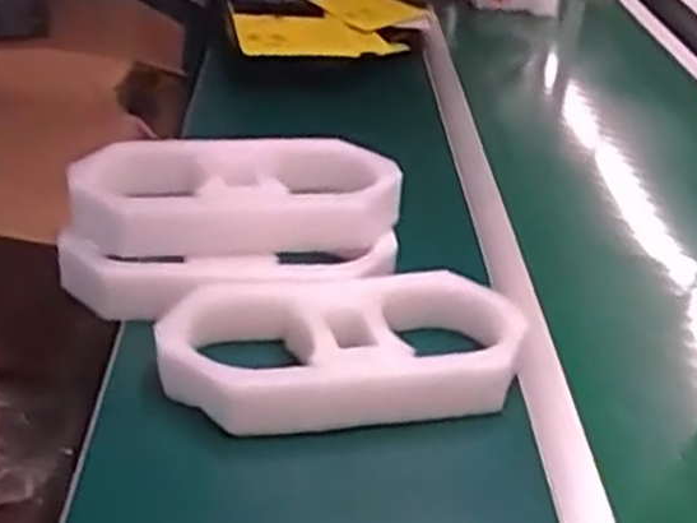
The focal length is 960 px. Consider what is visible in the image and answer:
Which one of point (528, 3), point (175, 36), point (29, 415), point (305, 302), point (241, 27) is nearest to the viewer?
point (305, 302)

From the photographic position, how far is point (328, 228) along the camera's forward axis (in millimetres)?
855

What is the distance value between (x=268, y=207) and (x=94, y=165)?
6.34 inches

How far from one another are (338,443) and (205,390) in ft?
0.352

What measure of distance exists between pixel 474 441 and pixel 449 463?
0.035 m

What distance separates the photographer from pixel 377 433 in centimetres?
73.4

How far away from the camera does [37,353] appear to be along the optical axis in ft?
3.274

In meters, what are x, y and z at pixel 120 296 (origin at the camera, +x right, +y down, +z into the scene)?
(-0.193, 0.030, 0.811)

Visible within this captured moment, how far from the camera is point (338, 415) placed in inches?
29.06

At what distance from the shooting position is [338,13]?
133.4 cm

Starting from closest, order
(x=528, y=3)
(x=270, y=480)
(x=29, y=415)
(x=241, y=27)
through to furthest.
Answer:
(x=270, y=480) < (x=29, y=415) < (x=241, y=27) < (x=528, y=3)

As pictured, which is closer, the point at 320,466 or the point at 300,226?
the point at 320,466

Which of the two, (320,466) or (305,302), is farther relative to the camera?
(305,302)

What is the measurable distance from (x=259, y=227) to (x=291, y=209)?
3.2 cm

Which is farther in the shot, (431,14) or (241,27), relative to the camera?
(431,14)

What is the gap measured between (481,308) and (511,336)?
60 mm

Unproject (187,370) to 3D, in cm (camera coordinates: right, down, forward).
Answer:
(-12.0, 8.2, 71.7)

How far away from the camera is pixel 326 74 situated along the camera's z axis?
1.343 meters

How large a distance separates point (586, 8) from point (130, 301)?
1561mm

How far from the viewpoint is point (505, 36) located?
1.638 metres

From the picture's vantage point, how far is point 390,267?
0.872 m

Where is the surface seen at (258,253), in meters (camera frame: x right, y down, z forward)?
(-0.080, -0.007, 0.851)

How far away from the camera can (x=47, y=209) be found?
3.523 ft
